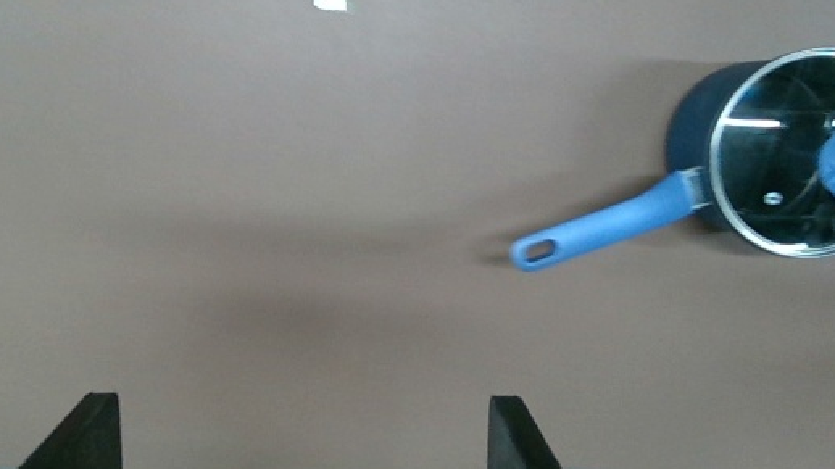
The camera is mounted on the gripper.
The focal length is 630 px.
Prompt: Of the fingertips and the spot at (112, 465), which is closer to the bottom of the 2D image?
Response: the spot at (112, 465)

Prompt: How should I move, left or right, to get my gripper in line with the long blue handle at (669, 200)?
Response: right

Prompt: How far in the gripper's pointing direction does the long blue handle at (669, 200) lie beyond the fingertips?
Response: 34.2 cm

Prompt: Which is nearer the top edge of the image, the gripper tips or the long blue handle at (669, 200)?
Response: the long blue handle at (669, 200)

